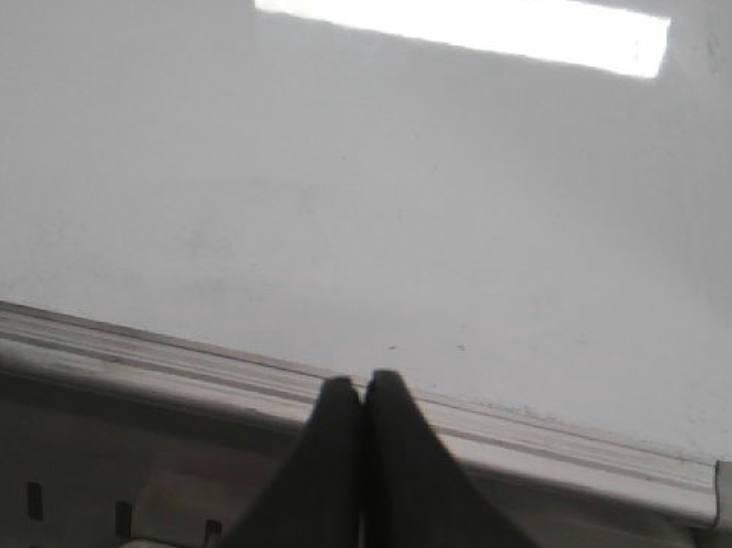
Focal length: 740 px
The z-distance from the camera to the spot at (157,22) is 252 millimetres.
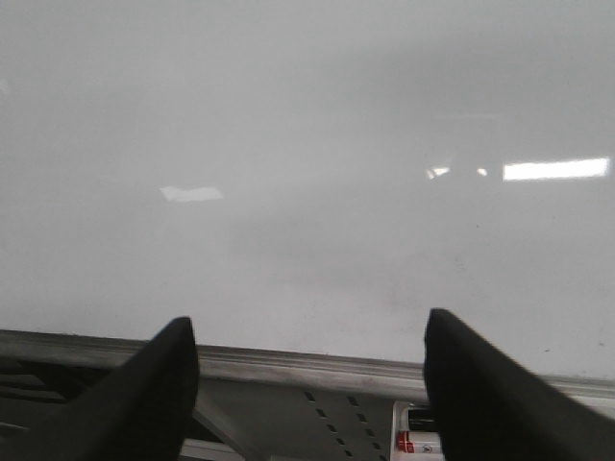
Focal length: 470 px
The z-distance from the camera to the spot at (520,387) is 80 millimetres.
